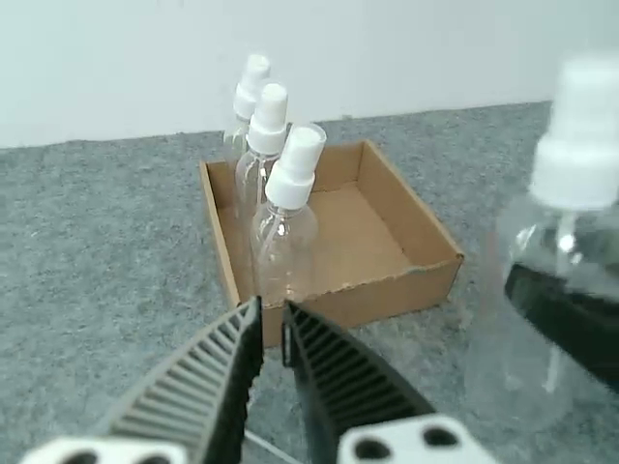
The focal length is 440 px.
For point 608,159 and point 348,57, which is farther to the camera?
point 348,57

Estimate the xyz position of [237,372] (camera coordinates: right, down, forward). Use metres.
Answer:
(-0.016, 0.031, 0.099)

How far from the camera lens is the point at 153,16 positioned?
47.4cm

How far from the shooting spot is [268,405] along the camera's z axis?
0.241 metres

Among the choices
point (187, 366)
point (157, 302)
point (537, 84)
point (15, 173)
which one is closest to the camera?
point (187, 366)

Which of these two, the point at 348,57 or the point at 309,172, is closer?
the point at 309,172

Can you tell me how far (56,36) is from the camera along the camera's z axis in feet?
1.510

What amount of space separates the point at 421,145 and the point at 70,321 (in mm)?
392

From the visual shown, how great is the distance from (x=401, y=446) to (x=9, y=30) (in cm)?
55.1

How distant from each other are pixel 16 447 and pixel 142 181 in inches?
10.52

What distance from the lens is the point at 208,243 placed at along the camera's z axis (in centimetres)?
37.7

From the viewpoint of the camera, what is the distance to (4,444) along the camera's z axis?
0.252 m

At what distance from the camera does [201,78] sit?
1.737 ft

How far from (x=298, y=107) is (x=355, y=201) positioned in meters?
0.216

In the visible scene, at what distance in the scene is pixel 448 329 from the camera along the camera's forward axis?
28.8cm

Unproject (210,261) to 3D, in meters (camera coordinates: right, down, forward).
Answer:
(-0.080, 0.021, 0.360)

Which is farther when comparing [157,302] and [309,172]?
[157,302]

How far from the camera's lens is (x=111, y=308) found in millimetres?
323

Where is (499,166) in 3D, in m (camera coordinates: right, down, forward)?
(0.207, -0.075, 0.473)

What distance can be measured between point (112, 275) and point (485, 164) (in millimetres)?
386

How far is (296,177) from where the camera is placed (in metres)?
0.237

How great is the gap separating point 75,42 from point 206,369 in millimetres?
498

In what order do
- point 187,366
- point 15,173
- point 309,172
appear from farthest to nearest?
1. point 15,173
2. point 309,172
3. point 187,366
